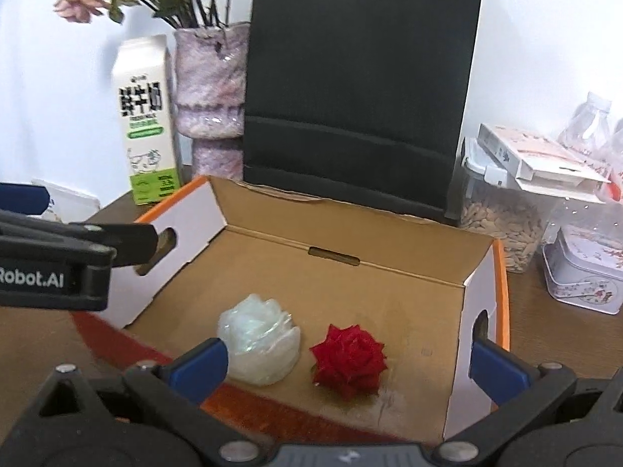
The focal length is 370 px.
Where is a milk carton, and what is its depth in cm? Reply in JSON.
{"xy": [146, 123], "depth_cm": 41.2}
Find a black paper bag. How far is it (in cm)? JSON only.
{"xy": [360, 83], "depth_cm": 35.4}
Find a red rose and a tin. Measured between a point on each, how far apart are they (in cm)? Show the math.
Red rose: pixel (350, 361), depth: about 26.2 cm
Tin: pixel (591, 276), depth: about 34.9 cm
Offset across the image: about 27.0 cm
Depth offset = 34.9 - 26.2 = 8.7 cm
Straight-line distance = sqrt(offset across the image^2 + depth offset^2) = sqrt(27.0^2 + 8.7^2) = 28.4 cm
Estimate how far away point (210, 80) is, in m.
0.389
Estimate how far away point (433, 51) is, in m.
0.309
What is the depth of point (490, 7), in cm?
35.2
